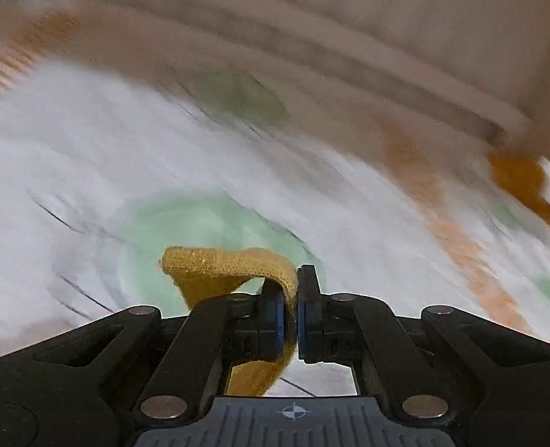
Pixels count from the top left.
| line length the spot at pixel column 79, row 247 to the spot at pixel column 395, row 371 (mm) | 405 |
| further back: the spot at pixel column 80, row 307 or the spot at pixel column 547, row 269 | spot at pixel column 547, row 269 |
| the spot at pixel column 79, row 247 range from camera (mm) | 415 |
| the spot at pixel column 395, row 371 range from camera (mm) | 73 |
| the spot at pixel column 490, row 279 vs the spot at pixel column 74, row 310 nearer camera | spot at pixel column 74, row 310 |
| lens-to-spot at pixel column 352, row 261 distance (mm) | 560 |
